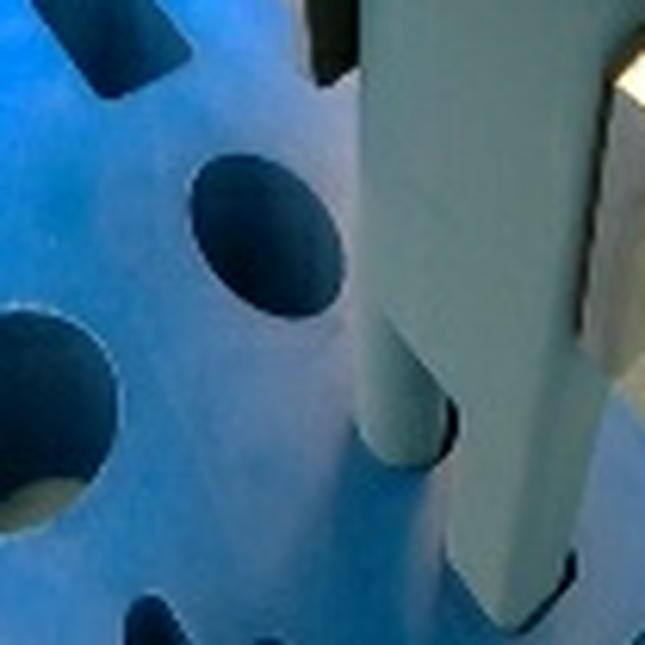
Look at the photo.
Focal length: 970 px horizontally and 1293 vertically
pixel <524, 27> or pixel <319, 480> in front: pixel <524, 27>
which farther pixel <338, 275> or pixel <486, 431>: pixel <338, 275>
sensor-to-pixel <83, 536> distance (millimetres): 192
